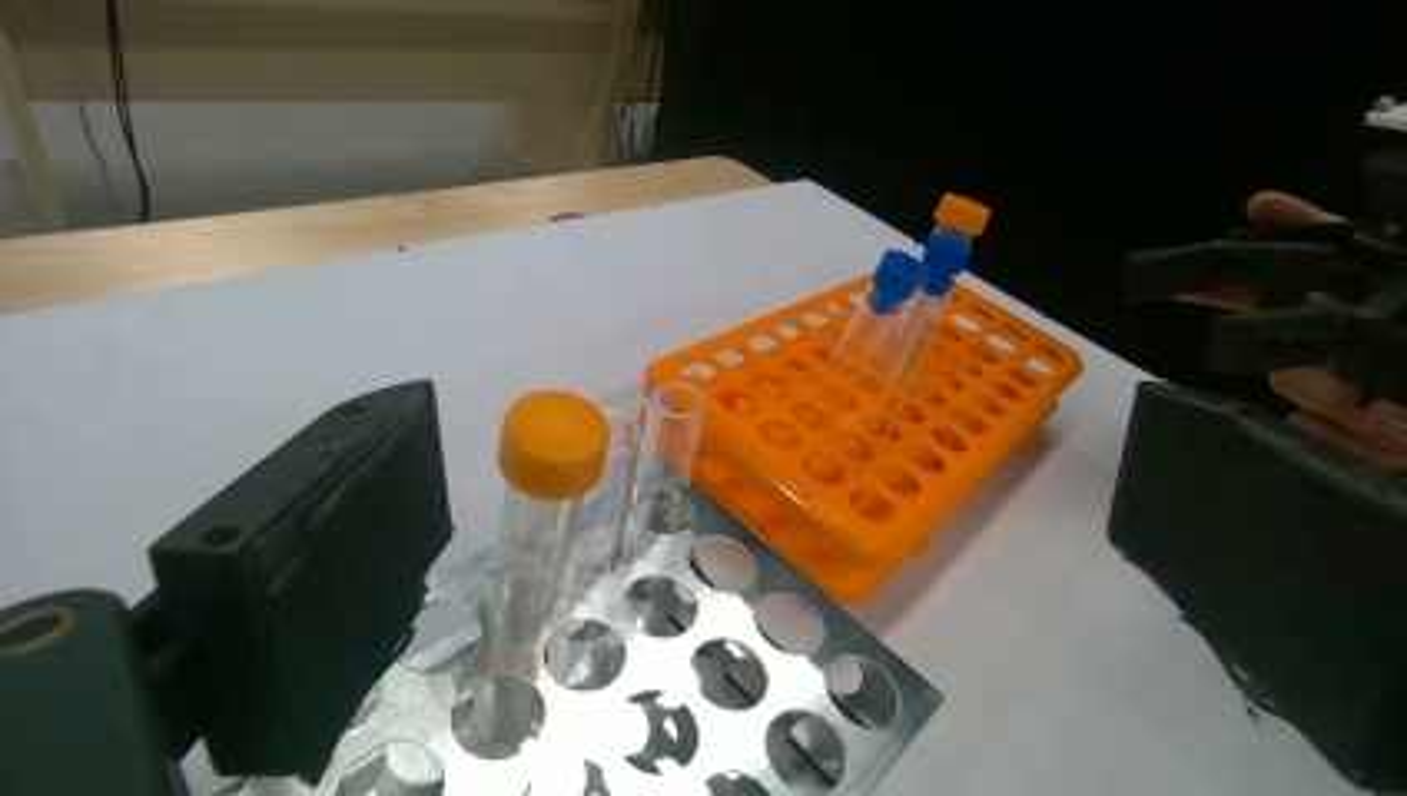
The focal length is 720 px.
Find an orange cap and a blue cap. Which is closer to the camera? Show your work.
Orange cap: at (555, 439), depth ≈ 13.8 cm
Blue cap: at (900, 270), depth ≈ 24.9 cm
Comparison: 13.8 < 24.9
Closer to the camera: orange cap
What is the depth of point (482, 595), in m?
0.167
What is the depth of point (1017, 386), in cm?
36.2
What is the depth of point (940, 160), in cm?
121.3
